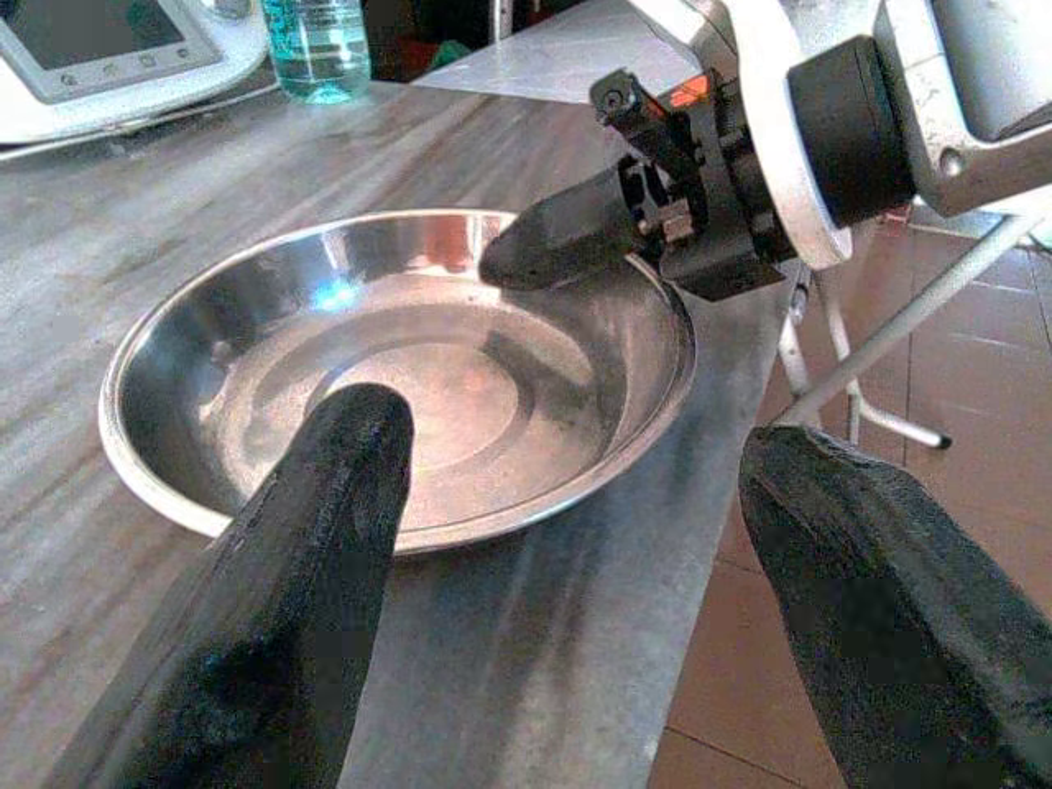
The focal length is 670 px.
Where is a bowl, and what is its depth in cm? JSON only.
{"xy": [296, 354], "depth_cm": 23.3}
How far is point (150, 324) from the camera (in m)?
0.204
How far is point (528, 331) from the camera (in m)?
0.241
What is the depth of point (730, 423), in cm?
20.1
